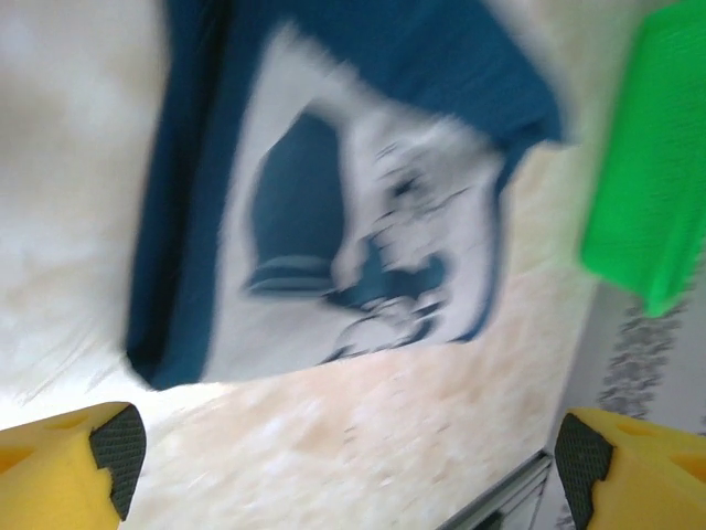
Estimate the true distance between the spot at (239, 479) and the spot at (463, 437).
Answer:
27.8 cm
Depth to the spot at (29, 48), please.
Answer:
12.4 cm
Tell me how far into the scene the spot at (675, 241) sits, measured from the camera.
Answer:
44.5 cm
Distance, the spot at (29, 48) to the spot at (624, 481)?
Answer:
17.8 cm
